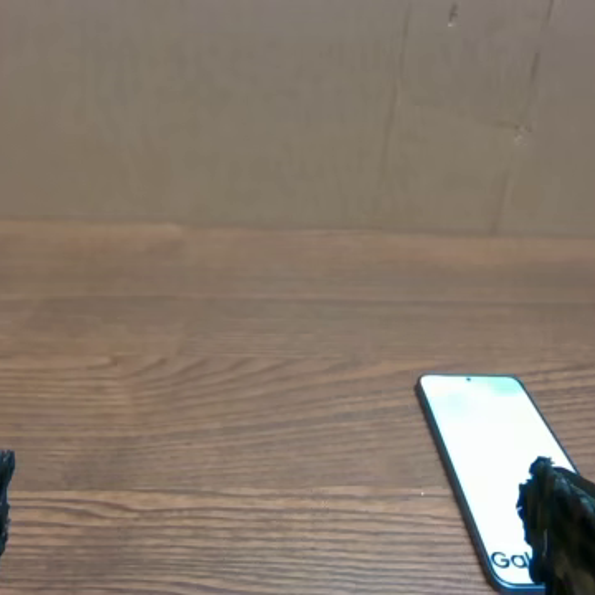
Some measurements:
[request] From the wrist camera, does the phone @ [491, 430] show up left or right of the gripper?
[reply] I'd say right.
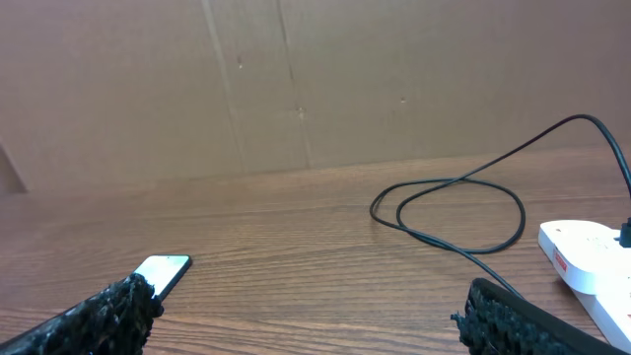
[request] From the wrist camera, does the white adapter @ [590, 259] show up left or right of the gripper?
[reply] I'd say right.
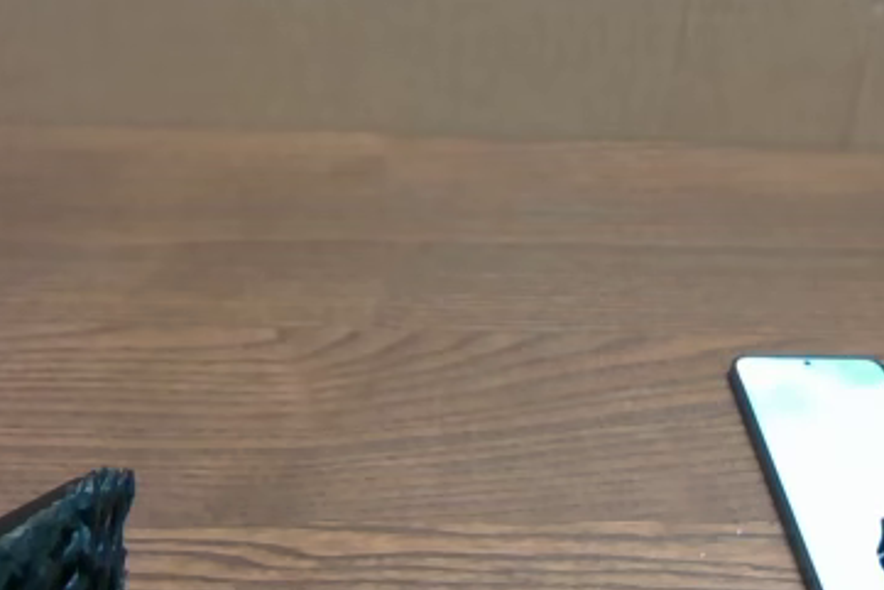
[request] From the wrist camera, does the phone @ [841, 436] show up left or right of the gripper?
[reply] I'd say right.
